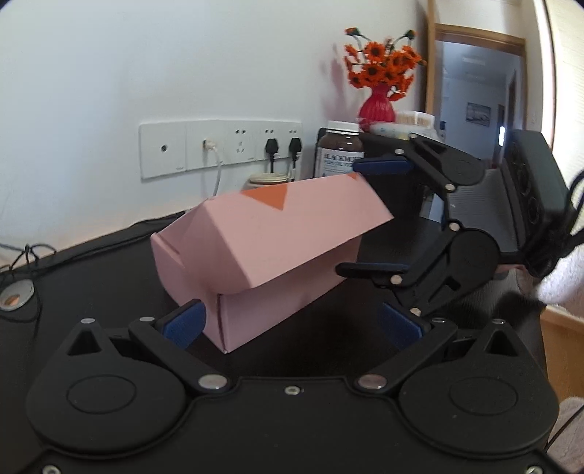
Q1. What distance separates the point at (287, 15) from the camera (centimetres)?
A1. Looks like 49.7 cm.

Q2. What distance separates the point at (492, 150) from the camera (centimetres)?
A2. Looks like 329.1 cm.

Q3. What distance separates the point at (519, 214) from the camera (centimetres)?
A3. Looks like 15.1 cm.

